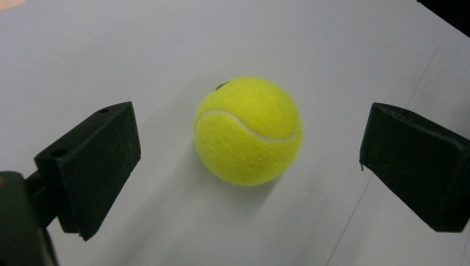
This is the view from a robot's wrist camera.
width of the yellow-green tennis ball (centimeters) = 6.1
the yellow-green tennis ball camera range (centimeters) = 12.3
